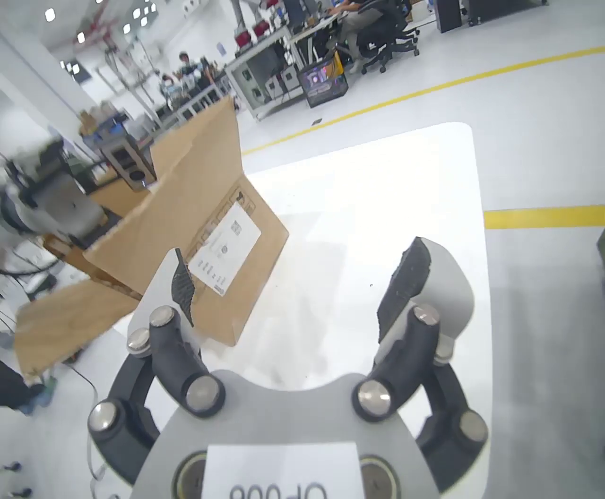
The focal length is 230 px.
**Measure how far the spot at 74,359 and the small white label near 228,251 are from each other.
A) 2387 mm
B) 607 mm
C) 306 mm
D) 1203 mm**
A)

**Measure how far the spot at 303,337 and the spot at 238,217 are from each other.
A) 206 mm
B) 115 mm**
A)

**Measure how far the spot at 82,114 and the spot at 228,100 are from each other.
A) 6509 mm
B) 4098 mm
C) 1624 mm
D) 2580 mm**
A)

**Measure how far the spot at 366,470 and the spot at 482,252 are from each other.
A) 531 mm
B) 307 mm**
B)

**Tell me the distance between the camera and the small white label near 228,251.
A) 186 mm
B) 351 mm**
B)

**How far does the camera sit from the spot at 82,114?
A) 8323 mm
B) 4512 mm
C) 2446 mm
D) 1326 mm**
B)

**The spot at 366,470 is how far from the camera?
A) 45 mm
B) 12 mm
C) 89 mm
D) 23 mm**
A)

**Could you estimate how far the spot at 482,252 is from the camera?
A) 260 mm
B) 126 mm
C) 1110 mm
D) 538 mm**
A)

